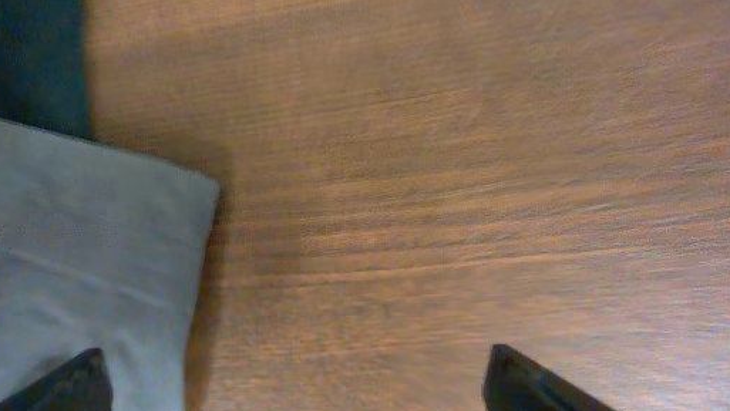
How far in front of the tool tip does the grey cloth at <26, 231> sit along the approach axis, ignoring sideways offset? About 8.1 centimetres along the axis.
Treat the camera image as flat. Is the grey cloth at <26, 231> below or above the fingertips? In the camera image, the grey cloth at <26, 231> is above the fingertips.
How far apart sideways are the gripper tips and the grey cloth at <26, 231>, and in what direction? Roughly 10.4 centimetres to the left for the grey cloth at <26, 231>.
